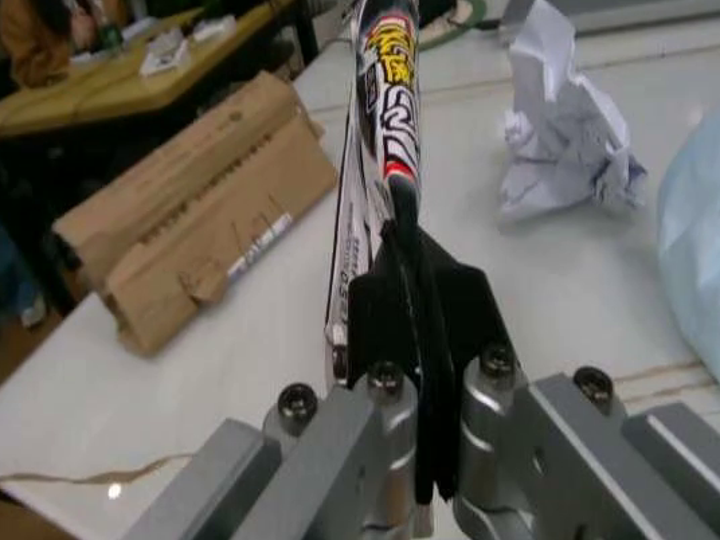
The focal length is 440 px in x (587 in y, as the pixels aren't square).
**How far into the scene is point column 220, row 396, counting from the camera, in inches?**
11.2 in

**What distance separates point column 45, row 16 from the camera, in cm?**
165.5 cm

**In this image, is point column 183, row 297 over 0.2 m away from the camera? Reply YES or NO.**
YES

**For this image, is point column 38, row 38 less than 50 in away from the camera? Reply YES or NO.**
NO

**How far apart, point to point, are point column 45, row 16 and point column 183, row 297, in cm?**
186.8 cm

